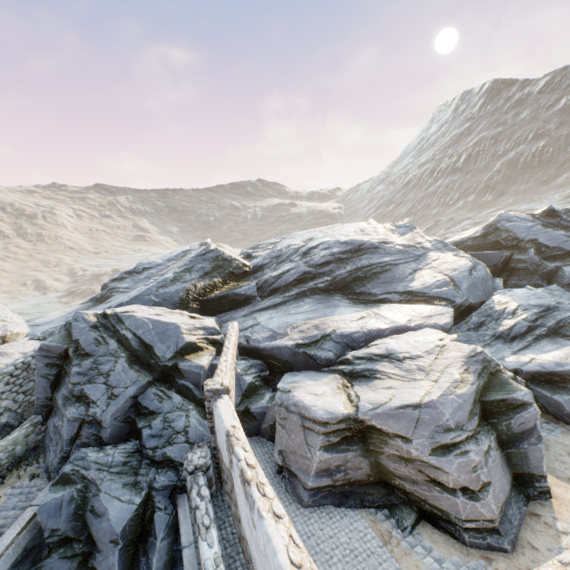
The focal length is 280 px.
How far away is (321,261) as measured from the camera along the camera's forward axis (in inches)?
687

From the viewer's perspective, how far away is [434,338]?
980cm

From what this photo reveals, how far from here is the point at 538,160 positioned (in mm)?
67250

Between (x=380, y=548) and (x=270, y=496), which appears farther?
(x=380, y=548)

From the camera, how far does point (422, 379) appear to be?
26.7ft

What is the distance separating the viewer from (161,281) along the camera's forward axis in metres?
15.4

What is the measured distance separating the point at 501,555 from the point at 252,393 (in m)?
8.02

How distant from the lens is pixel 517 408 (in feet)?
25.2

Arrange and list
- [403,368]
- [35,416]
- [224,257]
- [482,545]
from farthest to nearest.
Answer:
[224,257], [35,416], [403,368], [482,545]

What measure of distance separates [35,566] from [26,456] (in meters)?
3.97

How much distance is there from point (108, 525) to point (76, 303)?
68497 millimetres

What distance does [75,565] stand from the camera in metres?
7.73

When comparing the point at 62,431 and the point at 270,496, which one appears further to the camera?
the point at 62,431

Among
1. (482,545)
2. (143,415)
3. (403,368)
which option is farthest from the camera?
(143,415)

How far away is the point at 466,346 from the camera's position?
8.84 metres

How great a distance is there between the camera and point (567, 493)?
7594mm

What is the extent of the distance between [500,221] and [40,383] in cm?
2726

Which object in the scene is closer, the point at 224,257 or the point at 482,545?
the point at 482,545

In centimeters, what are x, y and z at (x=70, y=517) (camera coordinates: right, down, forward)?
(-590, 642, 785)

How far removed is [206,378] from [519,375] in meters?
11.9

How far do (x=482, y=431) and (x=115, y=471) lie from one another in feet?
33.5

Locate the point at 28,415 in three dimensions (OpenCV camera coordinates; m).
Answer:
(-10.48, 5.32, 11.62)

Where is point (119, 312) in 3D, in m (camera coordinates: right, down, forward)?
(-6.73, 1.11, 11.62)
